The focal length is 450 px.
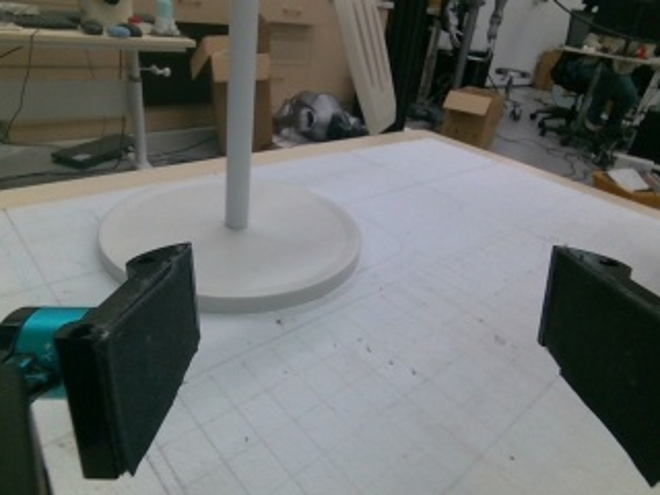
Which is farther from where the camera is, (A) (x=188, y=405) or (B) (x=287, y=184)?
(B) (x=287, y=184)

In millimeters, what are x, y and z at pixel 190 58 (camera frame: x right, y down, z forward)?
(-767, -1039, 2449)

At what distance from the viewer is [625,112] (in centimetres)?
344.7

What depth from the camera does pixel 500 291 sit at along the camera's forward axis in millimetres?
350

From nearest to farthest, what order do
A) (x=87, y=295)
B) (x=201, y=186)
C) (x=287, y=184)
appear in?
(x=87, y=295), (x=201, y=186), (x=287, y=184)

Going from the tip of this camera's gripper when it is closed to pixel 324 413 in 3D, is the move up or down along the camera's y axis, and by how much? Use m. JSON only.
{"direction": "down", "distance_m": 0.078}

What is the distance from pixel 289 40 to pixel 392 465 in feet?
10.130

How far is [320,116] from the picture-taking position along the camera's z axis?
8.505ft

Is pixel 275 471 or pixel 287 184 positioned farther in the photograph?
pixel 287 184

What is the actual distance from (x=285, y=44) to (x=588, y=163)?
2.209 meters

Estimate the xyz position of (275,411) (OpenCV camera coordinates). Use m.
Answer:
(-0.028, 0.083, 0.227)

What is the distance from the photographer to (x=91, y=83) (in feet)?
5.847

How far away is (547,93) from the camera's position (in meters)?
3.940

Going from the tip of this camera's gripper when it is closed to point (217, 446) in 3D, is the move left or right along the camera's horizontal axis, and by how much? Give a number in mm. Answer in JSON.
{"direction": "left", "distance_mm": 61}

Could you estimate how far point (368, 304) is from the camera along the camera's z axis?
31.6cm

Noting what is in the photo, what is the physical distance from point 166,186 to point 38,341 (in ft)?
1.225

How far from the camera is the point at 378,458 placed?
21.0cm

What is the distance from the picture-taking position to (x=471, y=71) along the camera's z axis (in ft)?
12.065

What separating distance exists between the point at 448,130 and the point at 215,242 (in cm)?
287.7

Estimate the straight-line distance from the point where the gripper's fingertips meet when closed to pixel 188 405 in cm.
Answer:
15.4

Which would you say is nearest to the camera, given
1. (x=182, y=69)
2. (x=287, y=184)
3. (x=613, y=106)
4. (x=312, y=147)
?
(x=287, y=184)

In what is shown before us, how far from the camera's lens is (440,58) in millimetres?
3733

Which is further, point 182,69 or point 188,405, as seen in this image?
point 182,69

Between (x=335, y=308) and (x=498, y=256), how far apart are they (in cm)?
17.8

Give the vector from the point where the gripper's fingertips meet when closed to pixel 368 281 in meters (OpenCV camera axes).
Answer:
(0.020, 0.018, 0.228)

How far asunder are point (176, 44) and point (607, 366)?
167.0 centimetres

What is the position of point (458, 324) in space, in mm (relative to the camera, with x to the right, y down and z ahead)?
(88, 53, 308)
